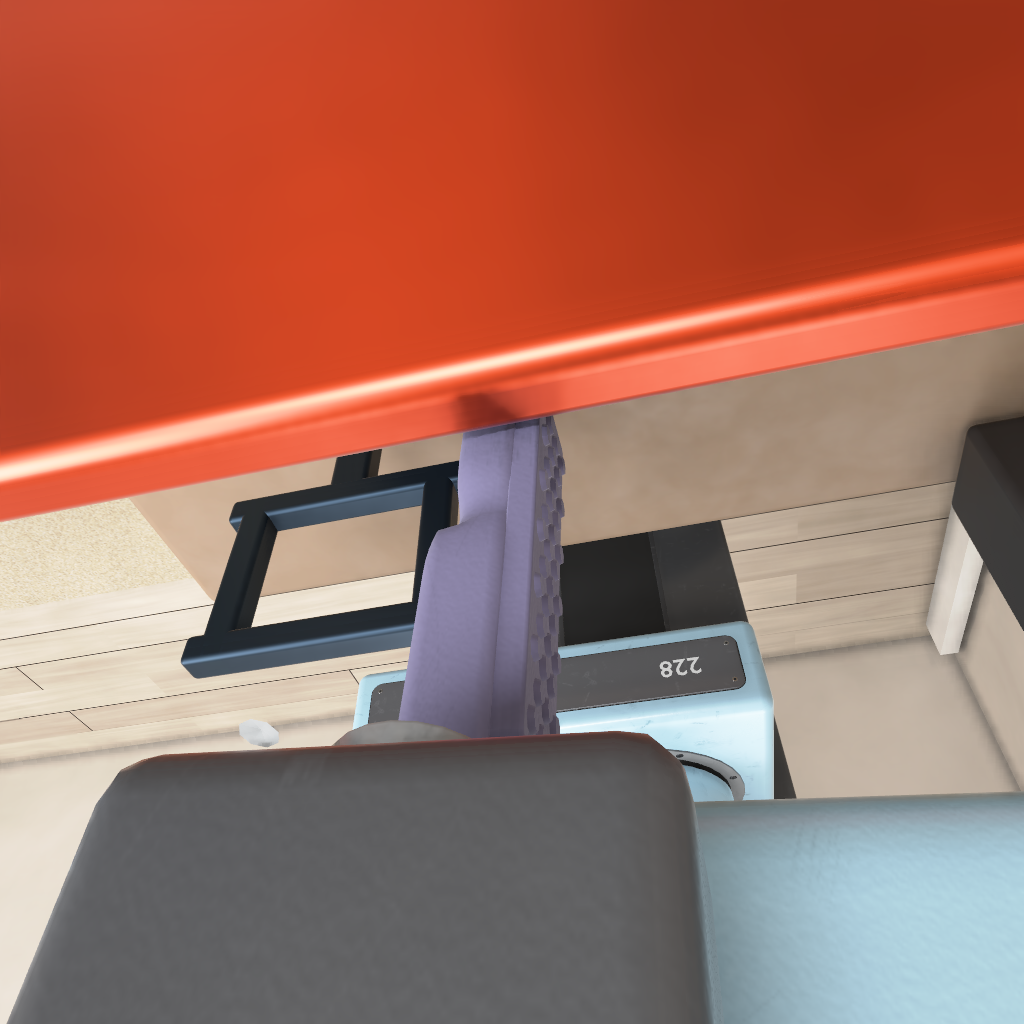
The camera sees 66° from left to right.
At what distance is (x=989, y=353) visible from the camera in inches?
17.00

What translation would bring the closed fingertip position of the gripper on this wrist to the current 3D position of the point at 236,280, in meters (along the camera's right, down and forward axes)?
(-0.044, -0.017, -0.010)

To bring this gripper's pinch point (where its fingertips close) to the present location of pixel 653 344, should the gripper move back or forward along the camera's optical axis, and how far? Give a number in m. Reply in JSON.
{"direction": "back", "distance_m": 0.027}

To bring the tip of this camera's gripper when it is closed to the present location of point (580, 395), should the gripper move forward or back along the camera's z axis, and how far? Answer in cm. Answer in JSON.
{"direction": "back", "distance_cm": 2.0}

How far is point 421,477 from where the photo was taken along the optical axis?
0.385 meters

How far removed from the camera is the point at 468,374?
94mm

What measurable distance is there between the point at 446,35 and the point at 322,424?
66 mm

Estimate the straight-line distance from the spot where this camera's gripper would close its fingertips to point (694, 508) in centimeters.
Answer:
41.2

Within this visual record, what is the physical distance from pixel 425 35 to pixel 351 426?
0.217ft

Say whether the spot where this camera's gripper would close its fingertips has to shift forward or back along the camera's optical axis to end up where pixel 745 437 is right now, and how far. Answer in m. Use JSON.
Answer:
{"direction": "forward", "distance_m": 0.354}

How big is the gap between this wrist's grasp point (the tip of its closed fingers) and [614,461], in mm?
372

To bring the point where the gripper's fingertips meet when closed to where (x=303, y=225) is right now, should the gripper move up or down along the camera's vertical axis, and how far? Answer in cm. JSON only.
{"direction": "up", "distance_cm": 2.5}

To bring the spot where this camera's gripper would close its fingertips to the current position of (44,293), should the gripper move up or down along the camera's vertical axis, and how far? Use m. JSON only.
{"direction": "up", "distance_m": 0.017}

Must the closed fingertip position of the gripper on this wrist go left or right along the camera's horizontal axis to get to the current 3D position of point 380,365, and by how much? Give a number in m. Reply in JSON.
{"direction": "left", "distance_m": 0.023}

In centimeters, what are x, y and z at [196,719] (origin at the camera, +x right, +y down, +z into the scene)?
(-88.2, 58.0, 221.3)

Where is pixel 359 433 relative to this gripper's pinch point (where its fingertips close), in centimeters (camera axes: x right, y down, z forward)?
(-2.6, 0.4, -1.7)

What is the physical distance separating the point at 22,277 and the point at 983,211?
12.9cm

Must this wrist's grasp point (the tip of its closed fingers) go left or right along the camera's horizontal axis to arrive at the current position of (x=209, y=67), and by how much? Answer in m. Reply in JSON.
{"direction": "left", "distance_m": 0.056}

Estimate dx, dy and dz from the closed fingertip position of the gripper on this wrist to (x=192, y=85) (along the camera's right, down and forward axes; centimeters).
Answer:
(-5.9, -5.5, 1.1)

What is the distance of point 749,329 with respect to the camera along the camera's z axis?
0.294 ft
